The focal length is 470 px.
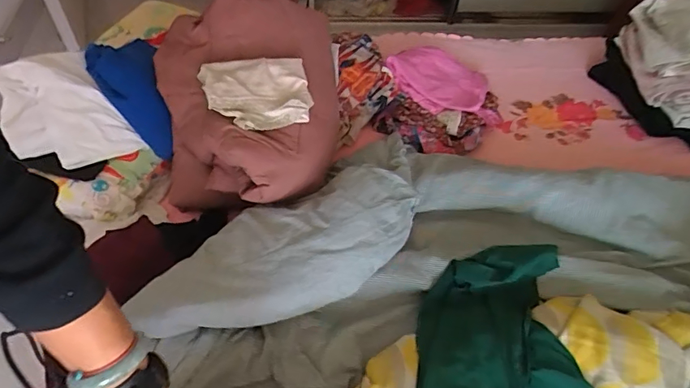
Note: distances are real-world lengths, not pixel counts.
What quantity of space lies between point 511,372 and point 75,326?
1.681 ft

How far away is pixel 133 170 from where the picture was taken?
0.822 m

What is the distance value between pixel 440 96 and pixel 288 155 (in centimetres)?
44.5

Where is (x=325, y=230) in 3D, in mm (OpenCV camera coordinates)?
(-29, 53, 679)

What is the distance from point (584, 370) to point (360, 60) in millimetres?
725

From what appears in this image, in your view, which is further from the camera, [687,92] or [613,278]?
[687,92]

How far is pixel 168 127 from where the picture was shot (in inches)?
32.05

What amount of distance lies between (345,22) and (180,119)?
1291 millimetres

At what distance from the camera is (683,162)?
1013 mm

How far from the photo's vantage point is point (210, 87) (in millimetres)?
745

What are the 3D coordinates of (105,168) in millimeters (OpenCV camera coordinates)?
(-404, -43, 795)

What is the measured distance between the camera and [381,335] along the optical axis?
2.279 ft

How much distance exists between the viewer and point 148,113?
2.661ft

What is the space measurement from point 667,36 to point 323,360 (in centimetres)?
101.2

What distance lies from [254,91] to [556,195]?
1.783 ft

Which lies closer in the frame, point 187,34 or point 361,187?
point 361,187

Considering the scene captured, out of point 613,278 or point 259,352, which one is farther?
point 613,278

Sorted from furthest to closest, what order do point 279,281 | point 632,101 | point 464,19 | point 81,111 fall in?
1. point 464,19
2. point 632,101
3. point 81,111
4. point 279,281

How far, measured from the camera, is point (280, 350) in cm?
66.5

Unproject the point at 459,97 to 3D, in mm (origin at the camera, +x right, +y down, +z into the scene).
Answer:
(247, -208, 1017)

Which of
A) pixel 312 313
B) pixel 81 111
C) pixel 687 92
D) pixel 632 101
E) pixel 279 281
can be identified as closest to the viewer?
pixel 279 281

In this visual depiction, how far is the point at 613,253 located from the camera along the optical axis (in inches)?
31.78

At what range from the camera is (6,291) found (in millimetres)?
327
